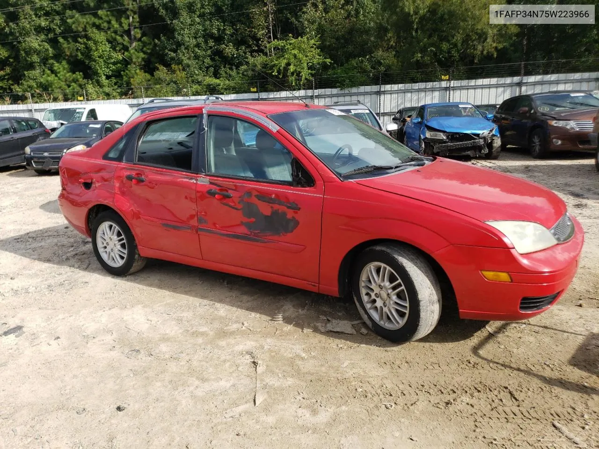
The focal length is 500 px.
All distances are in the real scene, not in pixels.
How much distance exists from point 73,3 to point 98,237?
151 ft

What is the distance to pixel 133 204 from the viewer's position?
4816mm

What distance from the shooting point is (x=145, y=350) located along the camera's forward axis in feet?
12.1

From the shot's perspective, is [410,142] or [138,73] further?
[138,73]

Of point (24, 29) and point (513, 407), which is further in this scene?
point (24, 29)

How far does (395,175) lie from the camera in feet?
12.5

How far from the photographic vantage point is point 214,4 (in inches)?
1572

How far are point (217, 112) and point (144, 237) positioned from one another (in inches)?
55.8

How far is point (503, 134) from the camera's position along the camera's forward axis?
1373 centimetres

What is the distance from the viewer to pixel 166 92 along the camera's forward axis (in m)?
32.4

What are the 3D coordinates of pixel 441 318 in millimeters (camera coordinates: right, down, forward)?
(1106, 737, 3932)

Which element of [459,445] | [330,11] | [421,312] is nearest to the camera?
[459,445]

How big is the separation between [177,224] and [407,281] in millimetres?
2215

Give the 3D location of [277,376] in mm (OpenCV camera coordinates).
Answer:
(-141, 987, 3260)

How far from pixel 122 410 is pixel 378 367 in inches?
63.3

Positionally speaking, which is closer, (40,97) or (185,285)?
(185,285)

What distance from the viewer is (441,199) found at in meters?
3.34

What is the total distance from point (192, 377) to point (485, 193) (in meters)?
2.35

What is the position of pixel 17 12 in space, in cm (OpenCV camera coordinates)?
(-2357, -1774, 4206)

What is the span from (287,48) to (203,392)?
3101 cm

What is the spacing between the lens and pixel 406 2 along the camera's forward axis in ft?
96.9

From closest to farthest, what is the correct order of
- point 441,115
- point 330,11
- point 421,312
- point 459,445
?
point 459,445
point 421,312
point 441,115
point 330,11

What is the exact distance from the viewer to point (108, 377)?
335 cm
